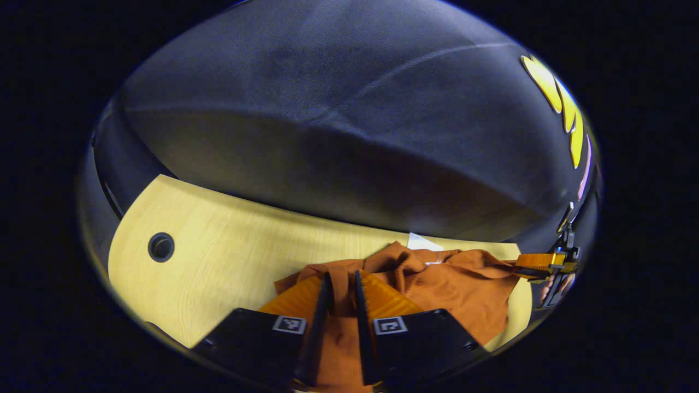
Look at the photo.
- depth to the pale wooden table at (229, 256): 16.8cm
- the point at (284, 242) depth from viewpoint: 20.9cm
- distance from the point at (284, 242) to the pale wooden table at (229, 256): 7.9cm
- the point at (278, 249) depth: 19.9cm
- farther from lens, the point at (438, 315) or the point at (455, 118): the point at (455, 118)
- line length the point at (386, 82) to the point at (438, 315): 16.9cm
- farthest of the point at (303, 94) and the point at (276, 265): the point at (276, 265)
